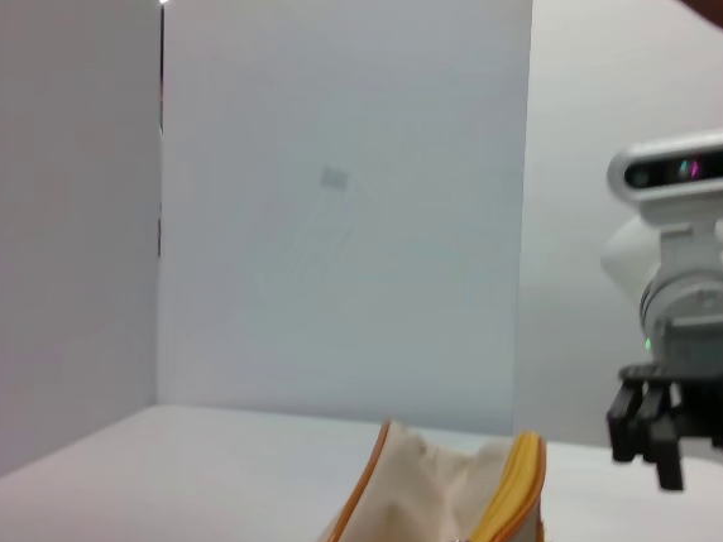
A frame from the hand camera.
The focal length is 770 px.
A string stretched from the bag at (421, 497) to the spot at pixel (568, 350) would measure 1490mm.
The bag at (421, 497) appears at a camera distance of 322mm.
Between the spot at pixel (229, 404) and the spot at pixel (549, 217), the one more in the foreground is the spot at pixel (229, 404).
